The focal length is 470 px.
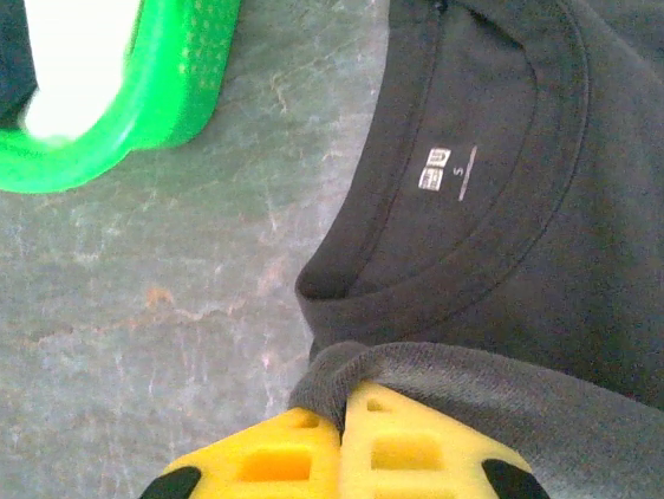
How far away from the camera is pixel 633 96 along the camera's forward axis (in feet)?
0.67

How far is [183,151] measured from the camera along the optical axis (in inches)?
10.82

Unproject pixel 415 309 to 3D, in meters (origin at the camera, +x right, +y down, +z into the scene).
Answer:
(0.042, 0.030, 0.235)

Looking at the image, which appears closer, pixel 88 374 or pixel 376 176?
pixel 376 176

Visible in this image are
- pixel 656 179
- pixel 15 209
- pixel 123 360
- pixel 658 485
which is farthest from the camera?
pixel 15 209

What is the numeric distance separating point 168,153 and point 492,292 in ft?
0.66

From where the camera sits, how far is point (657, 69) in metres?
0.20

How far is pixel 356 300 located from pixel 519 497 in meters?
0.18

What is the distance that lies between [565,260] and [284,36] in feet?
0.61

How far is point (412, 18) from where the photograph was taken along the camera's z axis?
0.23 m

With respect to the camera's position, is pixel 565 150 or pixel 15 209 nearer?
pixel 565 150

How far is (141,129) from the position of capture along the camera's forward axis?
0.18 meters

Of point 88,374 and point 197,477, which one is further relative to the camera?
point 88,374

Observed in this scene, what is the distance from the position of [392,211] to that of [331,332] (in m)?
0.07

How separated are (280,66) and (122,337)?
0.621 ft

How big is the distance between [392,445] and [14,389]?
1.114ft

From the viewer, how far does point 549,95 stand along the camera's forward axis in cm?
21.4

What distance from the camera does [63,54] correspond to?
0.570 ft

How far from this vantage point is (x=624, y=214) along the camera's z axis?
0.675 ft

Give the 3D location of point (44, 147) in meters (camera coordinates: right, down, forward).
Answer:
(-0.124, -0.044, 0.199)

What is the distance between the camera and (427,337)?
233mm

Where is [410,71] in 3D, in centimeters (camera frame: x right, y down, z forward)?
(4.0, -9.1, 23.4)

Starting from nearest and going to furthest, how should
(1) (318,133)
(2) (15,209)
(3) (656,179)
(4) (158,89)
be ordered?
(4) (158,89), (3) (656,179), (1) (318,133), (2) (15,209)
